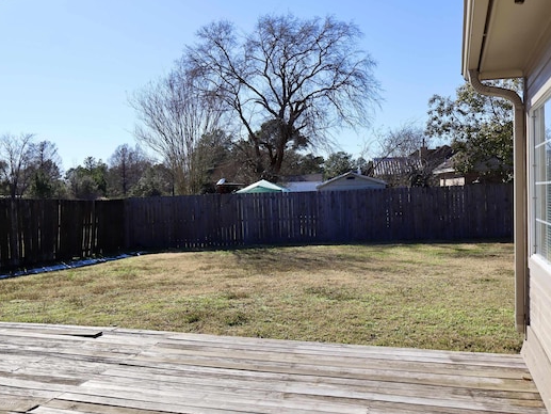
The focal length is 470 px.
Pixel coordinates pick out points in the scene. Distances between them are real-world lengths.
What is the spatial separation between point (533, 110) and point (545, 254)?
0.93m

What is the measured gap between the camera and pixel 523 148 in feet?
10.7

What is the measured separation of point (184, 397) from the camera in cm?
273

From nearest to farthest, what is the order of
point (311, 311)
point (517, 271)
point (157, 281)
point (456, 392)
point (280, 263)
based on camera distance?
point (456, 392)
point (517, 271)
point (311, 311)
point (157, 281)
point (280, 263)

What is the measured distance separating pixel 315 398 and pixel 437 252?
26.4 feet

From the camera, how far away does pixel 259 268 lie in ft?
28.3

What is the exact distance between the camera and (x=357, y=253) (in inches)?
402

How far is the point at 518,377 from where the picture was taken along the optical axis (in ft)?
9.45

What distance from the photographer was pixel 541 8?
2.19 meters

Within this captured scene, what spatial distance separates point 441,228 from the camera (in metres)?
12.9

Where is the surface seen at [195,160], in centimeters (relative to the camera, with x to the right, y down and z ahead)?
(-309, -180, 1840)

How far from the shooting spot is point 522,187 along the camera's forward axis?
3276mm

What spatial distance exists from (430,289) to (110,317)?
3.93 metres

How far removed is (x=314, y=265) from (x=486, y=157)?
9.91 meters

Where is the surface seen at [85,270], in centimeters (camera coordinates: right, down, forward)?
(-360, 120, 903)

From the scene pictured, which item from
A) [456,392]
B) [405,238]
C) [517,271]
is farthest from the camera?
[405,238]

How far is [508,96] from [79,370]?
3.44m

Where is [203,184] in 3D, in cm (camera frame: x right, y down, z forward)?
(-296, -94, 1943)

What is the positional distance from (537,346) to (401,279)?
4158 mm

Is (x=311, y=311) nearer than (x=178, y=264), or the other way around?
(x=311, y=311)

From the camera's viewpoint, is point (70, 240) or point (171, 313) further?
point (70, 240)

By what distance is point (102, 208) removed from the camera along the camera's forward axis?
12092 mm

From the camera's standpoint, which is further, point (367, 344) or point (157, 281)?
point (157, 281)
